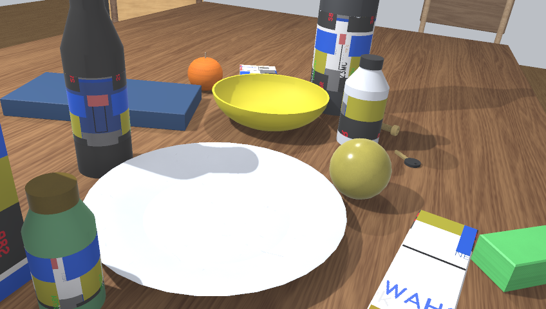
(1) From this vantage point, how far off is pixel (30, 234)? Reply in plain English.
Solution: Close to 27.1 cm.
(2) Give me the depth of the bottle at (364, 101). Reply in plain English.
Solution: It's roughly 55.5 cm from the lens.
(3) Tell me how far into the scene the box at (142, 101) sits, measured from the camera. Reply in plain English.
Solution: Around 61.5 cm.
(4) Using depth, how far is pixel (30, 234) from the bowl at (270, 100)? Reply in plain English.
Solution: It comes to 47.4 cm.
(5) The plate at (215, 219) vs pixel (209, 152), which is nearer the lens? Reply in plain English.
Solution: Should be the plate at (215, 219).
